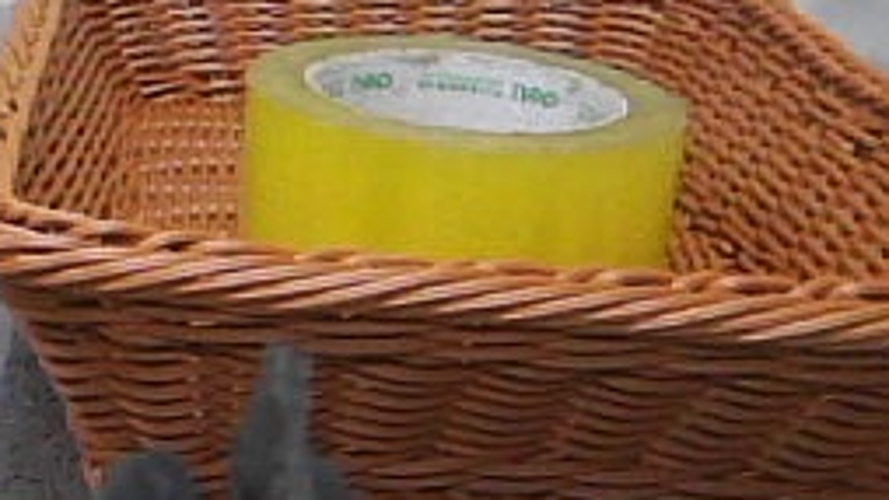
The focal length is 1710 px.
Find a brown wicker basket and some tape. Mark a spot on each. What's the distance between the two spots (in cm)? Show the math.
Brown wicker basket: pixel (887, 298), depth ≈ 30.7 cm
Tape: pixel (435, 145), depth ≈ 38.7 cm
Difference in the image plane ≈ 7.7 cm
Depth difference = 38.7 - 30.7 = 8.0 cm
Distance = √(difference in the image plane² + depth difference²) = √(7.7² + 8.0²) = 11.1 cm
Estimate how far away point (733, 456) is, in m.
0.33
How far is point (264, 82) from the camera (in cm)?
42.4
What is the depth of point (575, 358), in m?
0.31
